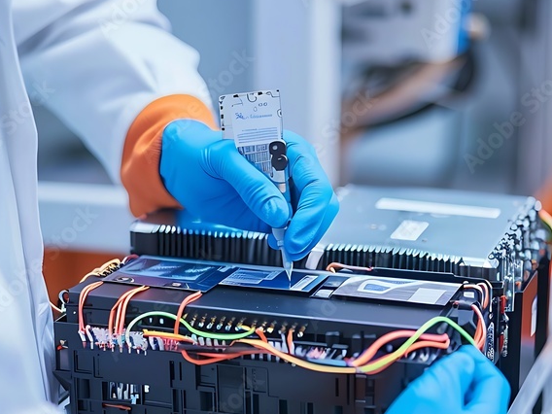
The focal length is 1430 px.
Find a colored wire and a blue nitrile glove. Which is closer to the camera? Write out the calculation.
Colored wire: at (291, 358), depth ≈ 95.3 cm
Blue nitrile glove: at (245, 186), depth ≈ 110.9 cm
Compare the depths: 95.3 < 110.9
Closer to the camera: colored wire
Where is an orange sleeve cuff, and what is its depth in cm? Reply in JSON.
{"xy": [152, 150], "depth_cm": 125.6}
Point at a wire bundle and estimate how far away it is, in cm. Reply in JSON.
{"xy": [267, 348], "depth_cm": 95.5}
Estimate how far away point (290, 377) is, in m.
0.966
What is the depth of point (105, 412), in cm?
102.8
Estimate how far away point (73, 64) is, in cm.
133.1
